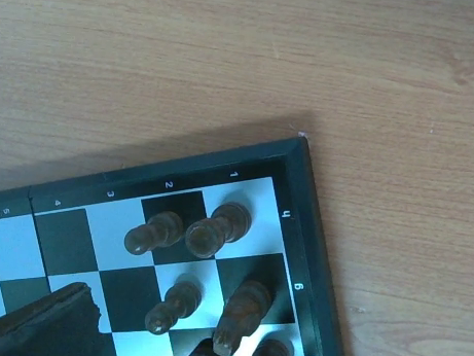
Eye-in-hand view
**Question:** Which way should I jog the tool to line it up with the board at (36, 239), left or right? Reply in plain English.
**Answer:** Horizontally, the board at (36, 239) is offset from the gripper to the left.

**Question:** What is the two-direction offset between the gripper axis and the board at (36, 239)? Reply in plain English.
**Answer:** The alignment correction needed for the board at (36, 239) in the gripper's frame is 130 mm to the left and 46 mm down.

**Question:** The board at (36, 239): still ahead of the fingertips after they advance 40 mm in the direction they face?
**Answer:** Yes.

